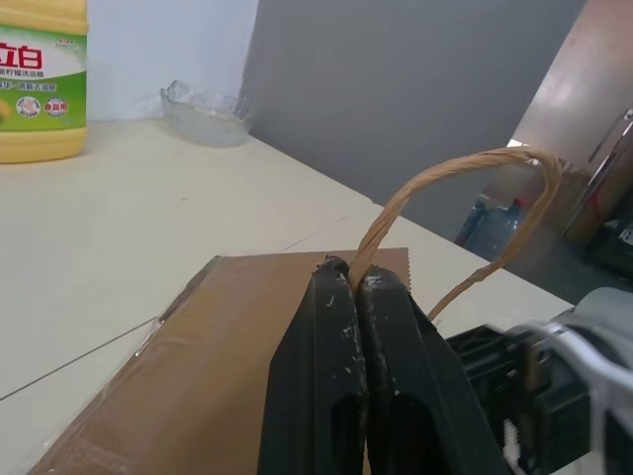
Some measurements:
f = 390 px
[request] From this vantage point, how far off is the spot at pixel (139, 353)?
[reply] 27.4 centimetres
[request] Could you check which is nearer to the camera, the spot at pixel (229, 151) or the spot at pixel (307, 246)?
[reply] The spot at pixel (307, 246)
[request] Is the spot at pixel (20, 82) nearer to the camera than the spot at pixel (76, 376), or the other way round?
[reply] The spot at pixel (76, 376)
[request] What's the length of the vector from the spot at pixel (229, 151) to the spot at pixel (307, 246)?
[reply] 28.3 centimetres
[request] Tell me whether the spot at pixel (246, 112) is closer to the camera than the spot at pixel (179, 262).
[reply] No
